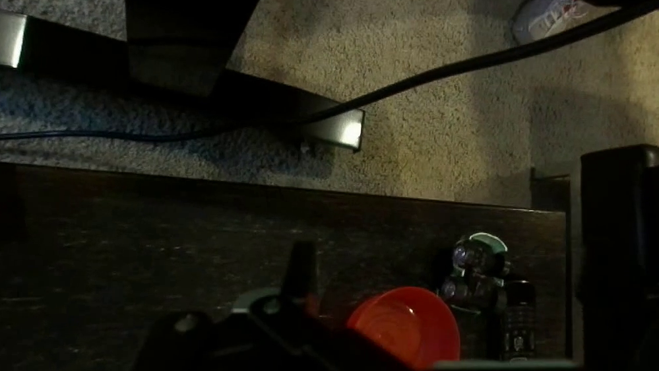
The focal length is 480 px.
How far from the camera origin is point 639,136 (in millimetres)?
1230

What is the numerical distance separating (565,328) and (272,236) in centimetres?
37.6

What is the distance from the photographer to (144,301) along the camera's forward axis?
41.0cm

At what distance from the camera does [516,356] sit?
0.510 m

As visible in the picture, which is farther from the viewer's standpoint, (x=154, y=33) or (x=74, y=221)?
(x=154, y=33)

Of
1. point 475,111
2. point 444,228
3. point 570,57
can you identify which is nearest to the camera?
point 444,228

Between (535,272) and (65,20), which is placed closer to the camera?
(535,272)

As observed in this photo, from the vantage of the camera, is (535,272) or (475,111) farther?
(475,111)

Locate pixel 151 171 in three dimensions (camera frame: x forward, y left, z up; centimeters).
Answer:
(80.5, 28.7, 2.2)

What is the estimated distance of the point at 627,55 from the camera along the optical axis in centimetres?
124.3

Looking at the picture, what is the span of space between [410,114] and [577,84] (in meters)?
0.492

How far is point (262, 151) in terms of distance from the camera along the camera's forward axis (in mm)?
867

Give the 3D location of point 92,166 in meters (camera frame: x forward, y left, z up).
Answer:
(0.777, 0.366, 0.029)

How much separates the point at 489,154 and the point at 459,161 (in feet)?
0.271

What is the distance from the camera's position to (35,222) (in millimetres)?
390

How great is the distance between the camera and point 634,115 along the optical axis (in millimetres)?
1229

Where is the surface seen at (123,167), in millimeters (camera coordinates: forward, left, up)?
(791, 325, 28)

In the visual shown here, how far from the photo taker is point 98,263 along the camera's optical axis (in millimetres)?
402

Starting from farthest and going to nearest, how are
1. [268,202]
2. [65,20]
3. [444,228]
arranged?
1. [65,20]
2. [444,228]
3. [268,202]

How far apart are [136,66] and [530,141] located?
2.761ft

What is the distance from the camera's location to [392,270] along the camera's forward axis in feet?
1.604

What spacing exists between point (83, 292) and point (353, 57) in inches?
27.20

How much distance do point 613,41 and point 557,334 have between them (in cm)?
98.7
